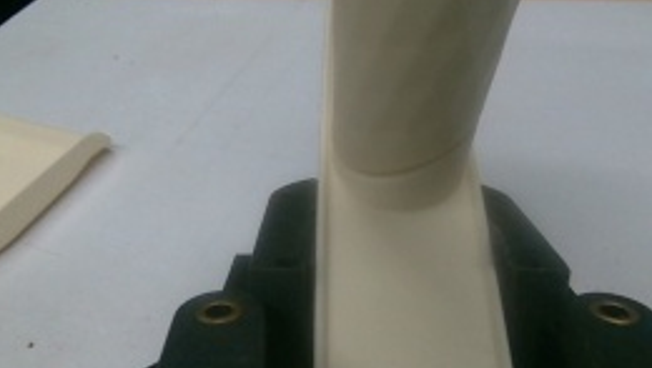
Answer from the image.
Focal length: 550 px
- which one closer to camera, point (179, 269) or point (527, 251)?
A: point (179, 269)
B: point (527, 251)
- B
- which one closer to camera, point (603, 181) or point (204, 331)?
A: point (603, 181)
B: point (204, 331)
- B
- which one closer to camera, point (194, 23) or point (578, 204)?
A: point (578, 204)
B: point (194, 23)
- A
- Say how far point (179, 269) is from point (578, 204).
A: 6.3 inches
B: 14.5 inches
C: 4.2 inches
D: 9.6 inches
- A
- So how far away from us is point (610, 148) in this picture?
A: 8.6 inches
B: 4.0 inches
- A
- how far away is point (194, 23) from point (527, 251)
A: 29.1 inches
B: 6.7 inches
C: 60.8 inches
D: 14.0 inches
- D
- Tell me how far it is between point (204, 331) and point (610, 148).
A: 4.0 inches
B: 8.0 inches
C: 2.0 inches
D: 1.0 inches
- B
